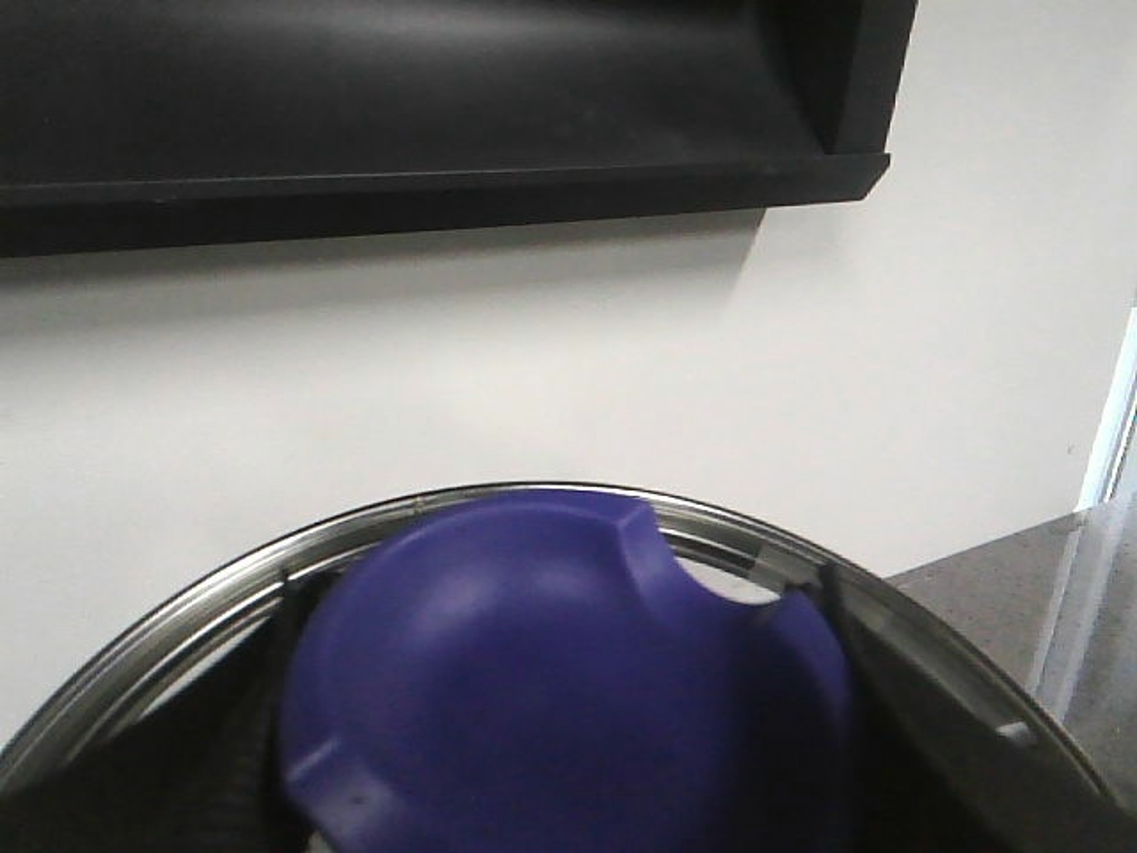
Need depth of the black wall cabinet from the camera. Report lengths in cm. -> 27.6 centimeters
